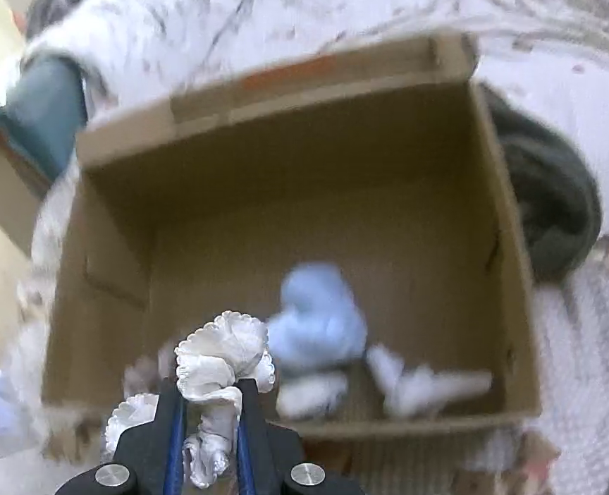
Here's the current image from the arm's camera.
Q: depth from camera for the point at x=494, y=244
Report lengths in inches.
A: About 9.4 in from the camera.
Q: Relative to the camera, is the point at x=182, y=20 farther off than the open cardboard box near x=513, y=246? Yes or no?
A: Yes.
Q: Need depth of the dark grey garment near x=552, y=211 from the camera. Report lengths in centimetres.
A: Around 28.7 cm.
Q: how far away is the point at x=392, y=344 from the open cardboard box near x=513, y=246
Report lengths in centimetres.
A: I get 11.8 cm.
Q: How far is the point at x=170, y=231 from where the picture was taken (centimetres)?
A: About 37.6 cm from the camera.
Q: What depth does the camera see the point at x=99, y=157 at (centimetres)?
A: Looks like 29.3 cm.
